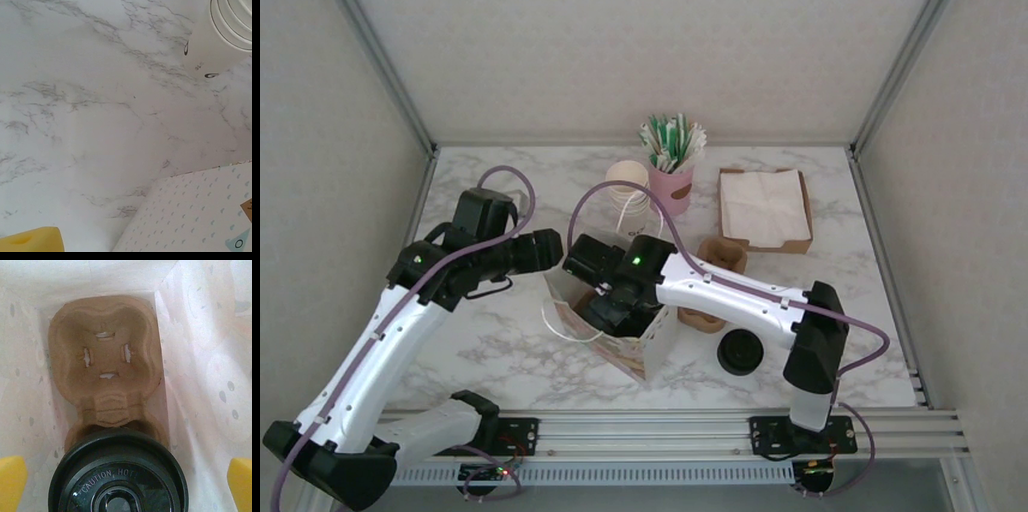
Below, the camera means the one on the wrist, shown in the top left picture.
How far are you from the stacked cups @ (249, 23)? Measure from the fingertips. 24.4 cm.
